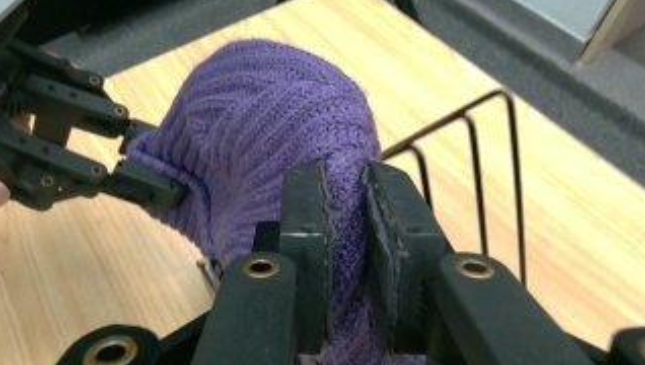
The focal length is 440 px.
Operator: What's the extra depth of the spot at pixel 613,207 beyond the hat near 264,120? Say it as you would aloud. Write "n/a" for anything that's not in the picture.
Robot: Twenty-six centimetres.
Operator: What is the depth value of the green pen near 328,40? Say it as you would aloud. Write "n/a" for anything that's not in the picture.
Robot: n/a
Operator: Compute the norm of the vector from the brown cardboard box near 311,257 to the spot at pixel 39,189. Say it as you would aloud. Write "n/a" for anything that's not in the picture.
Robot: n/a
